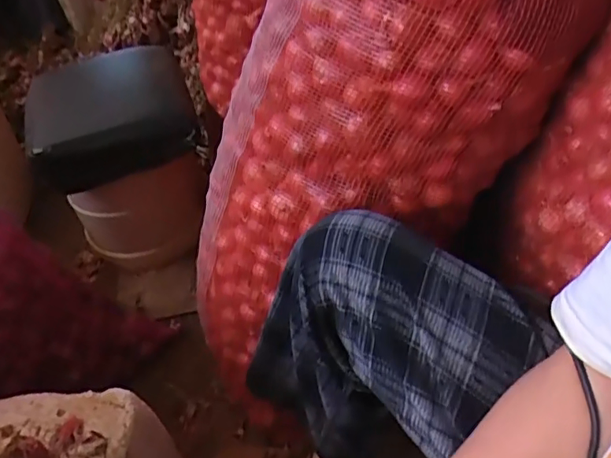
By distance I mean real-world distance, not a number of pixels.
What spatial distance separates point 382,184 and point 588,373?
0.29m

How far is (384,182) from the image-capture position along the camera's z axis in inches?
23.24

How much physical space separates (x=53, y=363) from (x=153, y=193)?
0.45m

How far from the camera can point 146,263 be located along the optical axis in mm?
1254

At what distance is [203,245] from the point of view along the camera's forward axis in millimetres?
832

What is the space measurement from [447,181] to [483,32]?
0.549 feet

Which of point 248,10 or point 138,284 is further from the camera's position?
point 138,284

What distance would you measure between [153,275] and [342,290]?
2.871ft

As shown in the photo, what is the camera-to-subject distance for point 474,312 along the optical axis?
45.6 centimetres

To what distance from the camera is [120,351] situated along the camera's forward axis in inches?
38.02

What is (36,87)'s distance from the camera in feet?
3.60

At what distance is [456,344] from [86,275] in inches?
42.01

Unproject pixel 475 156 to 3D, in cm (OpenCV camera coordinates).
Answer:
(18.6, -8.0, 57.7)

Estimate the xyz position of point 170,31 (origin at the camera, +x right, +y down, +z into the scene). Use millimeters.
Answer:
(-400, -586, 1561)

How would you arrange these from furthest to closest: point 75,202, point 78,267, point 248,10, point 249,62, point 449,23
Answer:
point 78,267 → point 75,202 → point 248,10 → point 249,62 → point 449,23

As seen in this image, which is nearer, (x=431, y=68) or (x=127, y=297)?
(x=431, y=68)

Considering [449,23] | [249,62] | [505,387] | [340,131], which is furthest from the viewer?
[249,62]

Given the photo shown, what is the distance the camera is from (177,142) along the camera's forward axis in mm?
1069

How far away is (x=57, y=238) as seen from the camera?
1.32 metres

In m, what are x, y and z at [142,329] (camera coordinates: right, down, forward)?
(-0.313, 0.192, 1.010)

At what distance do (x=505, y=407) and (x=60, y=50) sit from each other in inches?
65.40

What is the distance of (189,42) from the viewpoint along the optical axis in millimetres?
1584

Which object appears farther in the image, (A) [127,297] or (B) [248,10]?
(A) [127,297]
